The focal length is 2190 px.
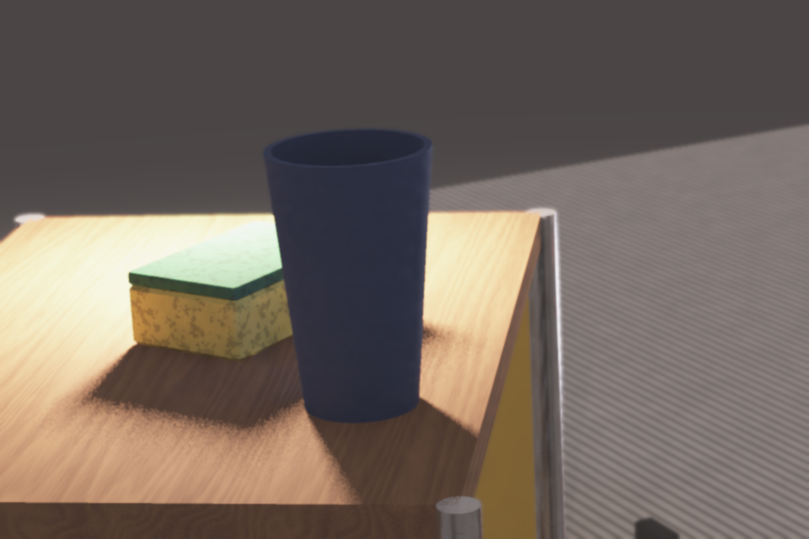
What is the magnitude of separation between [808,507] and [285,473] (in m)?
3.289

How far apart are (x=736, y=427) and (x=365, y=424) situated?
3.613 m

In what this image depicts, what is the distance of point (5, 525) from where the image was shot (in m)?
0.805

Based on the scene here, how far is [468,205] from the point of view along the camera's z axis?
6.190m

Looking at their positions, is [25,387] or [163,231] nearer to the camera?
[25,387]

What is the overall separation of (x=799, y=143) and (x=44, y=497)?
6.087 metres

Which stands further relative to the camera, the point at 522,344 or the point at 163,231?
the point at 522,344

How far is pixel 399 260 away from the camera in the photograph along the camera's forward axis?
0.847m

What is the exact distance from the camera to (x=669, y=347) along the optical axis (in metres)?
4.904

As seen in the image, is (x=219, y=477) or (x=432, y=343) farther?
(x=432, y=343)

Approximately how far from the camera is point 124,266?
1099 millimetres

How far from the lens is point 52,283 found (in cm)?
107.6

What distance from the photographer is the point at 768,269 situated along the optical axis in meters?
5.453

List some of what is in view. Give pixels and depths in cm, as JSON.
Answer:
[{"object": "sponge", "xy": [214, 296], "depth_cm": 94.1}]

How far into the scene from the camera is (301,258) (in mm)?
847

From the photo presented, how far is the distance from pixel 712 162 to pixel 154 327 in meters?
5.678

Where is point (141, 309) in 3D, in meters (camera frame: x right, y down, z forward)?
(-0.116, 0.018, 0.967)

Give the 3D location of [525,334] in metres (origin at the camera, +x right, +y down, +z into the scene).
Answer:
(0.198, 0.107, 3.577)
